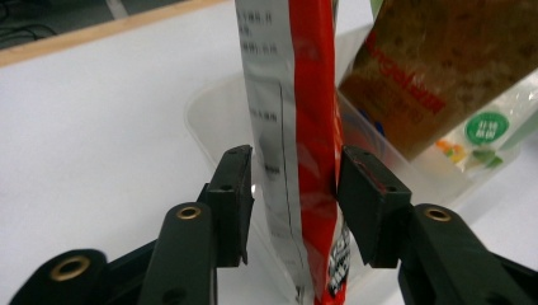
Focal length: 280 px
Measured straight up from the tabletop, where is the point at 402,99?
Its height is 9.9 centimeters.
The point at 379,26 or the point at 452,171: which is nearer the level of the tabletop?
The point at 452,171 is lower.
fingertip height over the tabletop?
The drop is 12.2 centimeters.
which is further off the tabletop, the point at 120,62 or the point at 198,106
It's the point at 198,106.
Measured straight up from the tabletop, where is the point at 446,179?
It's 5.9 centimeters up.
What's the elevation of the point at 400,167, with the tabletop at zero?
Its height is 6.1 centimeters.
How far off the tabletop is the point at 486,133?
Its height is 7.3 centimeters.
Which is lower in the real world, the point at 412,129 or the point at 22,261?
The point at 22,261 is lower.
